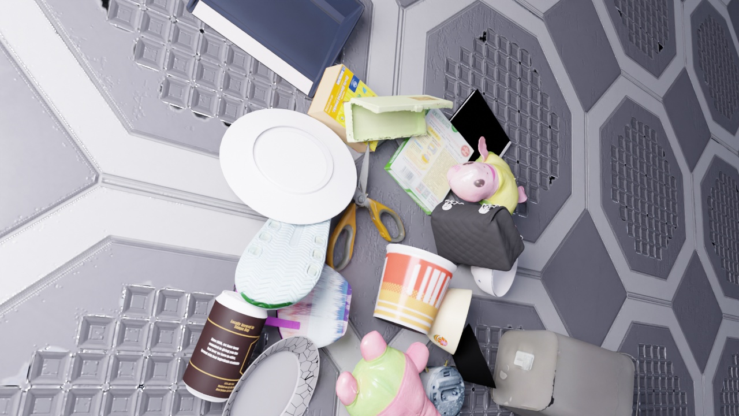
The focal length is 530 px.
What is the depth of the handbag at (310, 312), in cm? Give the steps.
Edge pixels: (282, 338), (345, 279)
True size across the line of sight ≈ 12.7 cm
Size in pixels = √((345 − 282)² + (338 − 279)²) = 86 px
Distance = focal length × true size / size in pixels = 530 × 12.7 / 86 = 78.3 cm
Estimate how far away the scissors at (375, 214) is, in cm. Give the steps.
Edge pixels: (369, 155), (326, 259)
True size across the line of sight ≈ 19.1 cm
Size in pixels = √((369 − 326)² + (259 − 155)²) = 113 px
Distance = focal length × true size / size in pixels = 530 × 19.1 / 113 = 89.6 cm
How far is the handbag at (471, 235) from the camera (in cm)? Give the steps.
Edge pixels: (432, 234), (520, 234)
True size across the line of sight ≈ 16.1 cm
Size in pixels = 520 − 432 = 88 px
Distance = focal length × true size / size in pixels = 530 × 16.1 / 88 = 97.0 cm
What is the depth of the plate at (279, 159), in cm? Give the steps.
Edge pixels: (220, 165), (355, 165)
True size across the line of sight ≈ 20.1 cm
Size in pixels = 355 − 220 = 135 px
Distance = focal length × true size / size in pixels = 530 × 20.1 / 135 = 78.9 cm
